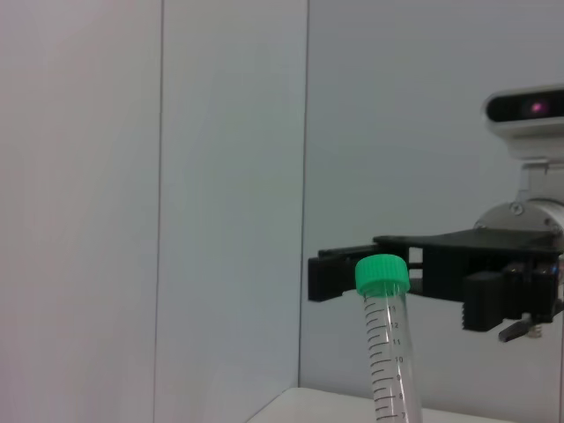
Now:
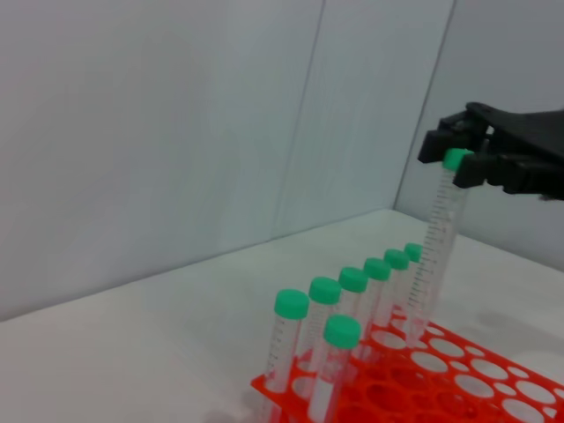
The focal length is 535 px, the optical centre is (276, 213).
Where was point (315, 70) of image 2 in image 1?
[168, 262]
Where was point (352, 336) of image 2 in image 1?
out of view
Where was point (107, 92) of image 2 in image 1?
out of view
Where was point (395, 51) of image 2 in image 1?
[258, 215]
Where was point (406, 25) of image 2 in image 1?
[264, 187]
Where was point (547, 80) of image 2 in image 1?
[418, 215]
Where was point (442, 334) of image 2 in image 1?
out of view
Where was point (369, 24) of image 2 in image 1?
[223, 195]
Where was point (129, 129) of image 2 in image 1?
out of view
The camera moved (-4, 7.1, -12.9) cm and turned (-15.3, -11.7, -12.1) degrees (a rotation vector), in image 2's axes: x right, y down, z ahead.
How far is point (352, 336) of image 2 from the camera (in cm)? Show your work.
Match in image 1: out of view, so can't triangulate
Estimated depth ~ 30.6 cm
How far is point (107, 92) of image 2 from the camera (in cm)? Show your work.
Match in image 1: out of view, so can't triangulate
Estimated depth ~ 45.6 cm
